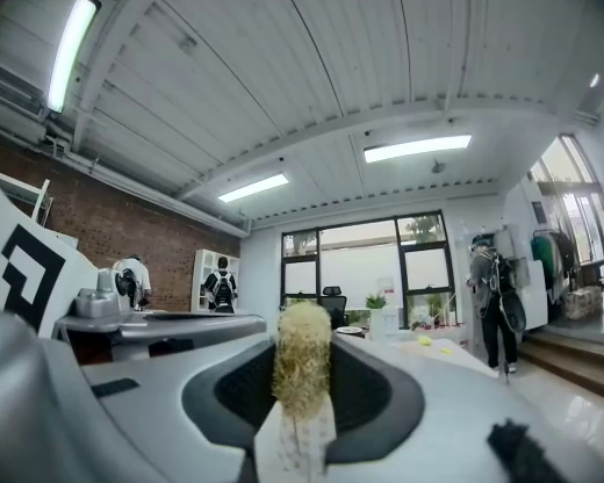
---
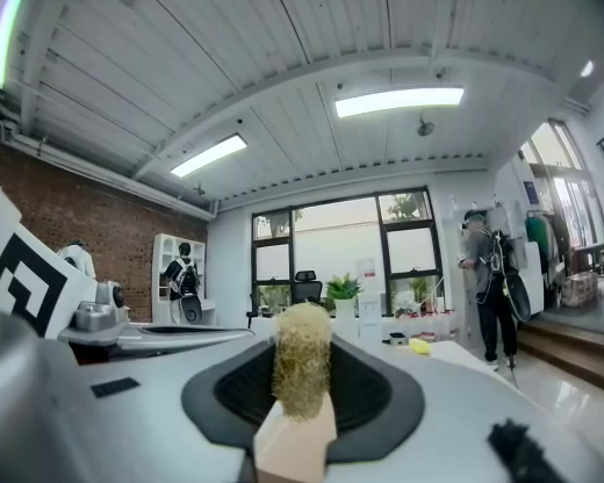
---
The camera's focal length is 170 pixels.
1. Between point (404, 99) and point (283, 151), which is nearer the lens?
point (404, 99)
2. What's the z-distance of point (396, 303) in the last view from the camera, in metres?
2.46
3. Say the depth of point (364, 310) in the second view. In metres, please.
2.20
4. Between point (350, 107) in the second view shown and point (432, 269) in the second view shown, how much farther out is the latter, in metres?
1.15
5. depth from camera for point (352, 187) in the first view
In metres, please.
3.02
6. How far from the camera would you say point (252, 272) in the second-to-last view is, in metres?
4.13
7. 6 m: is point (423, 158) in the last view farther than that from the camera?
No
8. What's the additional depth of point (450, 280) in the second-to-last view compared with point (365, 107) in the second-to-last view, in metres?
1.02
